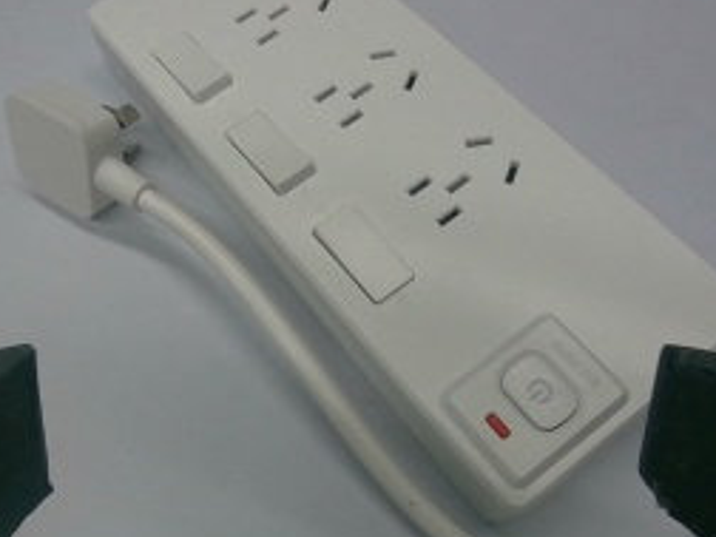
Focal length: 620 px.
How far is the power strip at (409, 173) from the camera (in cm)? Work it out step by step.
Real span ≈ 8.7 cm
Opposite edges: (287, 276), (507, 92)
Span in pixels = sqrt((507 - 287)^2 + (276 - 92)^2) = 287 px
Depth = focal length * real span / span in pixels = 620 * 8.7 / 287 = 18.8 cm
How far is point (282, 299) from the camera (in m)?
0.20
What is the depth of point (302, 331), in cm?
19.2
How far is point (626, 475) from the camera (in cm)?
16.7
